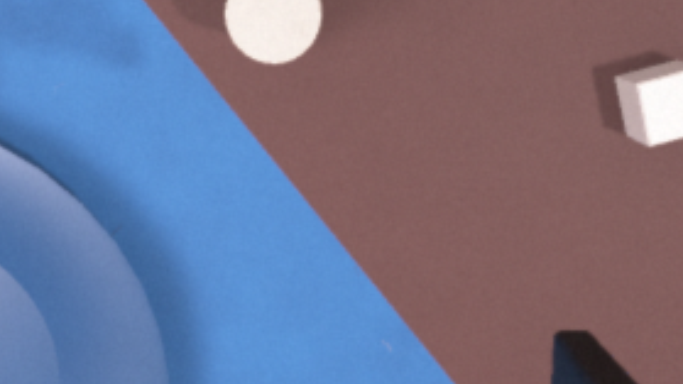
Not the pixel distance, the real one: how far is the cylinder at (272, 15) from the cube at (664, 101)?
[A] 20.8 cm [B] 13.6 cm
[B] 13.6 cm
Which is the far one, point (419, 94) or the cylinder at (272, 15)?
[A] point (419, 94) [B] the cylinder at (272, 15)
[A] point (419, 94)
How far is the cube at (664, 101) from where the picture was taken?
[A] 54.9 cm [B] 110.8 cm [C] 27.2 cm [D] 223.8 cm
[C] 27.2 cm
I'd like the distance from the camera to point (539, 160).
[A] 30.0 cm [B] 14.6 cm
[A] 30.0 cm
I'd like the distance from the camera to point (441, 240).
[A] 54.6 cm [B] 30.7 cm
[B] 30.7 cm
